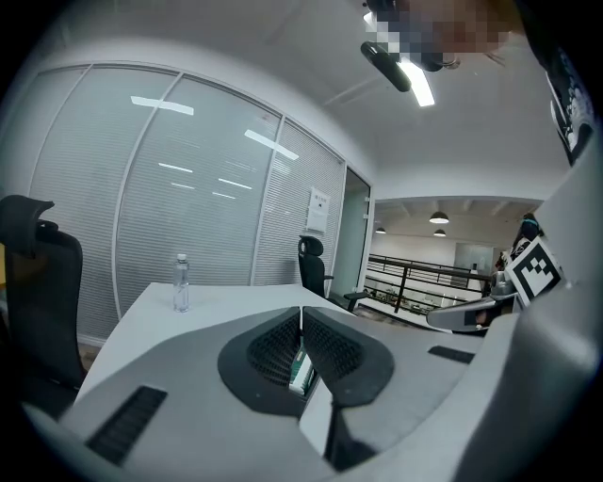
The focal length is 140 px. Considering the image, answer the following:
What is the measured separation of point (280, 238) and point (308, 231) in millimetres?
363

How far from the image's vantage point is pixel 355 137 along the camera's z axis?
6.641 feet

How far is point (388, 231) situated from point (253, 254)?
166.43 inches

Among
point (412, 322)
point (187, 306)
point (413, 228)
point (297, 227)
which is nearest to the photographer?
point (187, 306)

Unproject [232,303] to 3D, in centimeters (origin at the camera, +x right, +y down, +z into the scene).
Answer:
(-32.8, 31.7, 62.2)

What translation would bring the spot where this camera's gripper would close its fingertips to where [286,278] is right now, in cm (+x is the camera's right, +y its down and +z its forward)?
(-13.6, 35.1, 131.2)

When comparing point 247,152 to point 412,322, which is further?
point 412,322

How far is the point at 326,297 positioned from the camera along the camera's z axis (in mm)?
1838

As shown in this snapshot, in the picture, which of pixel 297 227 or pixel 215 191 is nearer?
pixel 215 191

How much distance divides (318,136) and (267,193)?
104.5 centimetres

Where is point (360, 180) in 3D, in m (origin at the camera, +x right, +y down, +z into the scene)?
(1.065, -1.027, 2.268)

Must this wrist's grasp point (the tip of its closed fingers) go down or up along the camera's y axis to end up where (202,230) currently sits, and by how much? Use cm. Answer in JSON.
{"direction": "up", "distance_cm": 11.7}

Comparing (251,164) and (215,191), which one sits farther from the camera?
(251,164)

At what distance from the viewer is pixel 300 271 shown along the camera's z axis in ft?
4.600

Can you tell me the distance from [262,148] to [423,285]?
12.788ft

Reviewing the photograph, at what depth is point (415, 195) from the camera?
190.7 centimetres

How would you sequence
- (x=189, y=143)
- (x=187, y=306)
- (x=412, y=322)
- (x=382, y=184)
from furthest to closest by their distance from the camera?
(x=382, y=184)
(x=412, y=322)
(x=189, y=143)
(x=187, y=306)

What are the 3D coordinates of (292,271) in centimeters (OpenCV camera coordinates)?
(-7.2, 34.4, 146.2)

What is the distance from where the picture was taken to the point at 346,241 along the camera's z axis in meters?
2.403

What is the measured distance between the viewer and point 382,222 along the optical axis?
163.36 inches

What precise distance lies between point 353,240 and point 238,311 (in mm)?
2239

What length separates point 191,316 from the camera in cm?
43.0

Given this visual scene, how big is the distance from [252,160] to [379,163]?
2.598 m

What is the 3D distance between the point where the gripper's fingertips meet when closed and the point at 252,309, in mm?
620

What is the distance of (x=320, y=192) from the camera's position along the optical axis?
63.69 inches

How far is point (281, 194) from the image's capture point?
131.2 centimetres

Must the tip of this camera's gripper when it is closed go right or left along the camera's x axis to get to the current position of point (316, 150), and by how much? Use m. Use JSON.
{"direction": "right", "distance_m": 0.193}
